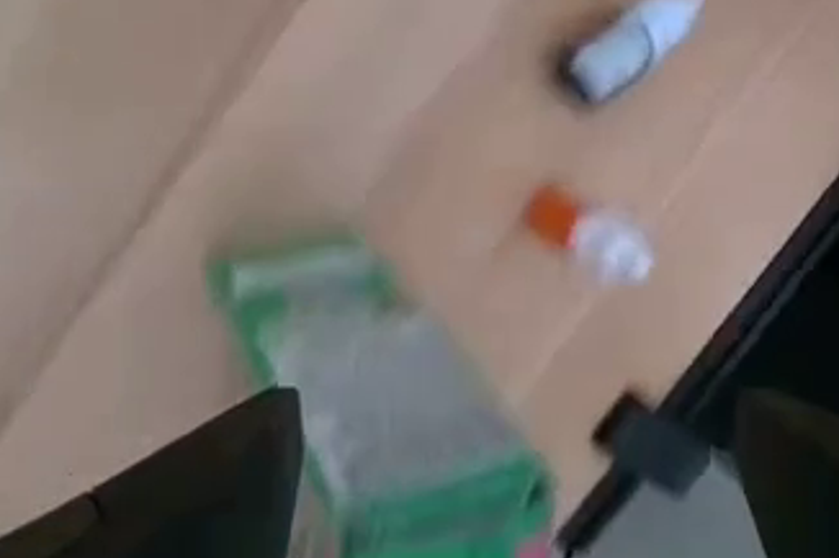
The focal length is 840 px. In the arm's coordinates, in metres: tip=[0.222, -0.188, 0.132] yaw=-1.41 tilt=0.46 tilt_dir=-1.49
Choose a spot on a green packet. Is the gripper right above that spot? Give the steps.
Green packet: at (423, 515)
Where the gripper would land: (259, 186)
Error right in the image ≈ -0.005 m (as if seen from straight overhead; perspective puts the point's pixel right of the landing spot)
Error up in the image ≈ -0.026 m
Image right, in the arm's axes = (cos(yaw), sin(yaw)) = (cos(-1.41), sin(-1.41)) = (0.160, -0.987)
Image up, in the arm's axes = (-sin(yaw), cos(yaw)) = (0.987, 0.160)
Move = error right * image right + error up * image up = -0.005 * (0.160, -0.987) + (-0.026) * (0.987, 0.160) = (-0.026, 0.001) m
Goal = tip + move = (0.222, -0.188) + (-0.026, 0.001) = (0.196, -0.187) m
Length of the move = sqrt((-0.026)^2 + 0.001^2) = 0.026 m
Lined up (within 0.02 m)? 0.026 >= 0.02, so no
